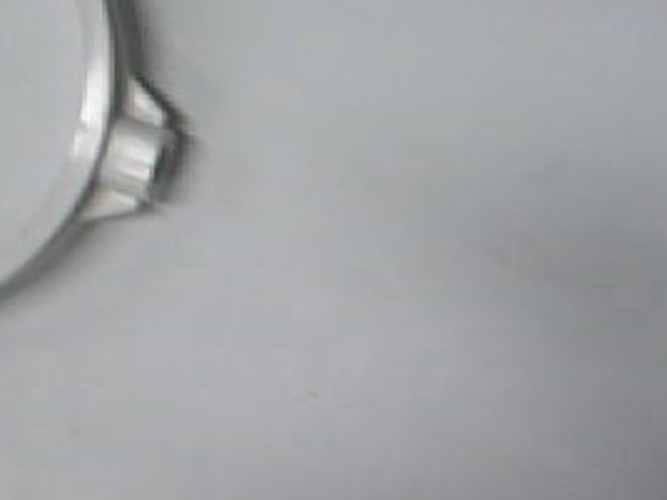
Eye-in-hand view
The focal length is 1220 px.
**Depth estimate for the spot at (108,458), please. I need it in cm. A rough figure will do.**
The spot at (108,458) sits about 30 cm away.

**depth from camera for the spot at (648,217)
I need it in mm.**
The spot at (648,217) sits about 286 mm away.

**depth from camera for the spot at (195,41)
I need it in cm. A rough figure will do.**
It's 30 cm away.

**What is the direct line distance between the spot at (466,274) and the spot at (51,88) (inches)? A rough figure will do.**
The distance is about 4 in.

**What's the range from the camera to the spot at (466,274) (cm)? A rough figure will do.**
The depth is 29 cm.

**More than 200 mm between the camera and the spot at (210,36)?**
Yep.

